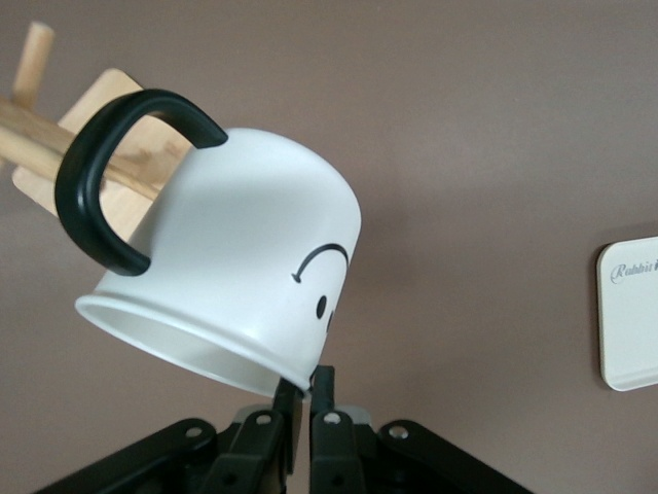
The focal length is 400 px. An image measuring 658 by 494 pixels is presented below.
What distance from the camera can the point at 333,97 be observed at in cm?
47.6

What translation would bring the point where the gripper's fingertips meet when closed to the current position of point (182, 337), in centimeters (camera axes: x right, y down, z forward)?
(-5.8, -2.3, 1.7)

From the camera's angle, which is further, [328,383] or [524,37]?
[524,37]

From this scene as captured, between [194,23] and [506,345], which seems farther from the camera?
[506,345]

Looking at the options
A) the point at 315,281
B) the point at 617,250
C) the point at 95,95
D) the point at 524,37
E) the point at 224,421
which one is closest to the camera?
the point at 315,281

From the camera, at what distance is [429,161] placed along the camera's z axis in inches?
19.94

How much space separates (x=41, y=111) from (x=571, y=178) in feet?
2.144

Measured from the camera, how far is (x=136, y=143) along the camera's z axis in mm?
429

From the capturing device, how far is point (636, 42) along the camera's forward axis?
0.556m

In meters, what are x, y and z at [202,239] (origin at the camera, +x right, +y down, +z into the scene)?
(-0.040, -0.004, 0.123)

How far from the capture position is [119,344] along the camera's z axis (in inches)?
17.61

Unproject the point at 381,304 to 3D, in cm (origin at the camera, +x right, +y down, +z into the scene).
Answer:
(6.3, 6.7, 50.7)

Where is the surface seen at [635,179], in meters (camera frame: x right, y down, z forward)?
(0.440, -0.104, 0.572)

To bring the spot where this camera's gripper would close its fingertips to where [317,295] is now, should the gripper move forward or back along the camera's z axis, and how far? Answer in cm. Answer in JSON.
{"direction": "back", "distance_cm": 2.1}

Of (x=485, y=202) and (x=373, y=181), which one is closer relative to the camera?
(x=373, y=181)

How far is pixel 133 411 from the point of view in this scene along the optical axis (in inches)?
17.90

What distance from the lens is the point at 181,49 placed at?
43.8 centimetres

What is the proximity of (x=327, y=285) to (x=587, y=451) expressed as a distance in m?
0.648

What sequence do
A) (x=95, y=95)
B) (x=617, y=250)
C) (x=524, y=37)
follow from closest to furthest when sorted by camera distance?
(x=95, y=95) < (x=524, y=37) < (x=617, y=250)

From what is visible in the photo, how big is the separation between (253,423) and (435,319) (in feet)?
1.438

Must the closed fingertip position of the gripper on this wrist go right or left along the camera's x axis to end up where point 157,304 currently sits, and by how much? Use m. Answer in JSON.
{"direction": "left", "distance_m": 0.038}

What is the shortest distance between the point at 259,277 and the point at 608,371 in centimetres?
64.2

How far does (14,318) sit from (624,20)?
85.1 centimetres

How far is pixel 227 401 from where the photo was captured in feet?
1.562

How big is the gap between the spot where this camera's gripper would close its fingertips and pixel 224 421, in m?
0.363

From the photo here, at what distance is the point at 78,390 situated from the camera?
17.38 inches

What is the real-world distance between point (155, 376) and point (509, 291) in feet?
1.518
